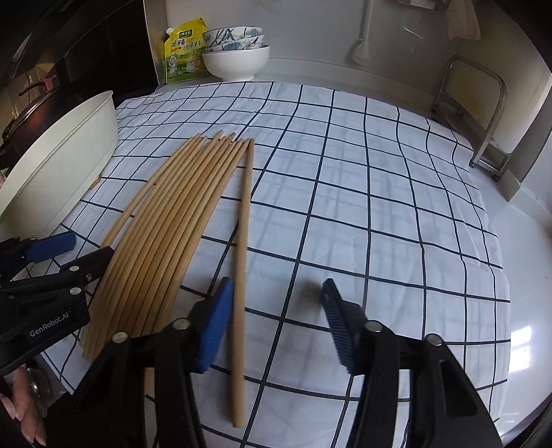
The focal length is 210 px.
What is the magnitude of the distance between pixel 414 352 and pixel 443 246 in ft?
0.397

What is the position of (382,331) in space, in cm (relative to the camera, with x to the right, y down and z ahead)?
(4.1, 4.0, 6.6)

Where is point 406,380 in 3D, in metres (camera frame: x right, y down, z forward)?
(0.077, 0.091, 0.083)

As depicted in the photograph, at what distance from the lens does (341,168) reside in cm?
18.9

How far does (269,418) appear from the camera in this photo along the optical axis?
0.248 ft

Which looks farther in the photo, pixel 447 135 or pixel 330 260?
pixel 447 135

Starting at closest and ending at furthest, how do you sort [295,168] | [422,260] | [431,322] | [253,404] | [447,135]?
[253,404], [431,322], [422,260], [295,168], [447,135]

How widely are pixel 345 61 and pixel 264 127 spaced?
0.308 m

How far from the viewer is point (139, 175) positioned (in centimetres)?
18.7

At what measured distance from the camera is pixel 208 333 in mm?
70

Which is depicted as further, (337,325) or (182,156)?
(182,156)

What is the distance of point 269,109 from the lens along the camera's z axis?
26.3cm

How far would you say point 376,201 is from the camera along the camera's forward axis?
166 millimetres

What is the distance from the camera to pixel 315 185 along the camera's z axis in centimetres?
17.5

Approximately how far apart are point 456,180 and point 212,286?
28.4 centimetres

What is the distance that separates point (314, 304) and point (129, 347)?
0.099 m

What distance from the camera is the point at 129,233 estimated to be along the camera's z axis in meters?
0.141
